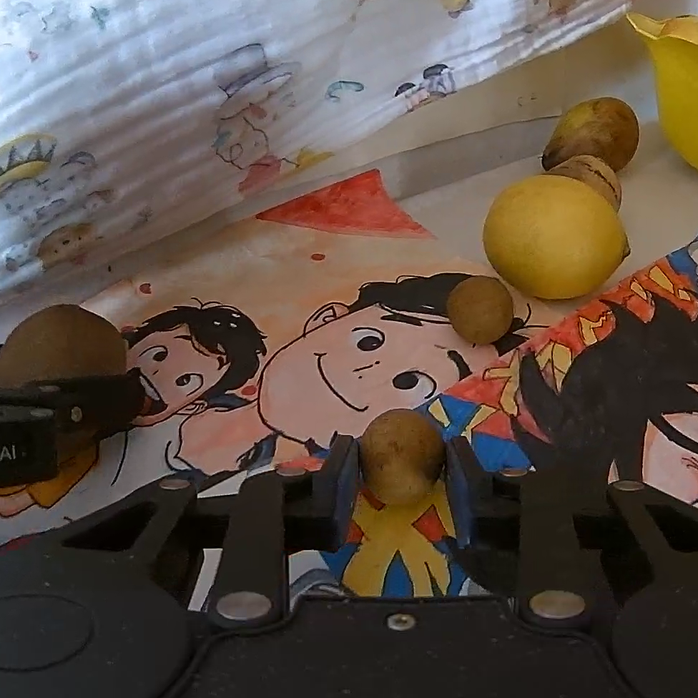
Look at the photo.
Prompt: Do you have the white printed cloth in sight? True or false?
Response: True.

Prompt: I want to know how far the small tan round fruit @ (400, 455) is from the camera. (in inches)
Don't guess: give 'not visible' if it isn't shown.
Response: 5.1 inches.

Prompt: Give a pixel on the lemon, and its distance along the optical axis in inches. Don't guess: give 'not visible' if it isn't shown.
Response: (552, 236), 8.4 inches

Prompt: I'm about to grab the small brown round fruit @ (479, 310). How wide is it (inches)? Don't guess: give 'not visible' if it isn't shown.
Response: 1.1 inches.

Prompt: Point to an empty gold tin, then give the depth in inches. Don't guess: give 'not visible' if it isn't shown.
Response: not visible

